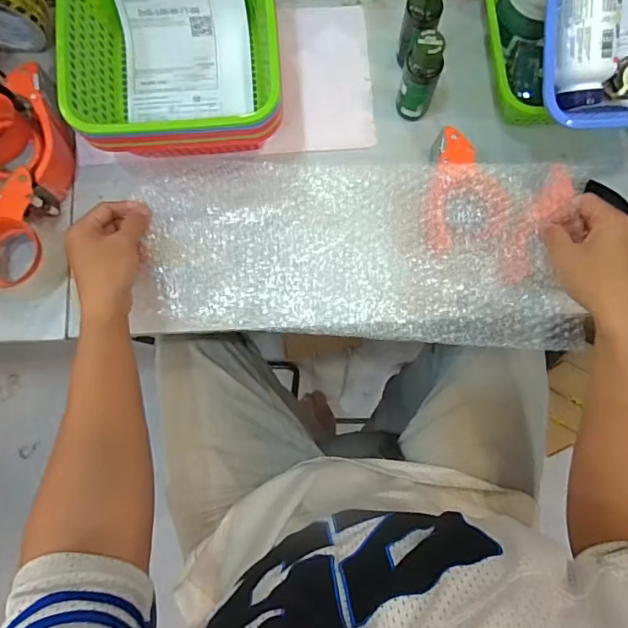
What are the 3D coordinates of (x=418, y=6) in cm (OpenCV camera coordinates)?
(12.2, -35.3, 53.7)

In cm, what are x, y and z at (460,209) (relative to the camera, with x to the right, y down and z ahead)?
(16.5, -11.7, 52.1)

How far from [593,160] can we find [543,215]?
184 millimetres

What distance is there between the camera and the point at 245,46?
593 mm

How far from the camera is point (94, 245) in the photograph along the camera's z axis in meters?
0.49

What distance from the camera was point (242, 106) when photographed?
58.2 centimetres

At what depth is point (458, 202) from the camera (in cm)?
52.1

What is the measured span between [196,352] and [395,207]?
1.052ft

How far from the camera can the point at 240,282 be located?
0.58 meters

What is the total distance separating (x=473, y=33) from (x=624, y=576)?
2.112ft

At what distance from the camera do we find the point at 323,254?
571 millimetres

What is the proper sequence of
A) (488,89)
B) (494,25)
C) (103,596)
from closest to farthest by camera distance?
(103,596) → (494,25) → (488,89)

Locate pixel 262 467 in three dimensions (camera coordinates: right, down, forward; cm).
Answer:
(-5.9, 18.6, 58.8)

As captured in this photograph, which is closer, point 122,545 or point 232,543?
point 122,545

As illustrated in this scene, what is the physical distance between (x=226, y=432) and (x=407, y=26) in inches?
21.14

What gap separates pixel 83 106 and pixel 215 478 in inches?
17.21

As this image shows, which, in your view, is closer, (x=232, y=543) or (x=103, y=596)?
(x=103, y=596)

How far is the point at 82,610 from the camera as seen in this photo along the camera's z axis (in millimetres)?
321

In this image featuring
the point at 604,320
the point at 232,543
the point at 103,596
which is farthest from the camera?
the point at 232,543

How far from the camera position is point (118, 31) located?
0.60 metres

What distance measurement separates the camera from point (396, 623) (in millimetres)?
262

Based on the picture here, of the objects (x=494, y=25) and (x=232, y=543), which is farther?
(x=494, y=25)

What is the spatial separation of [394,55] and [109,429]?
562 millimetres
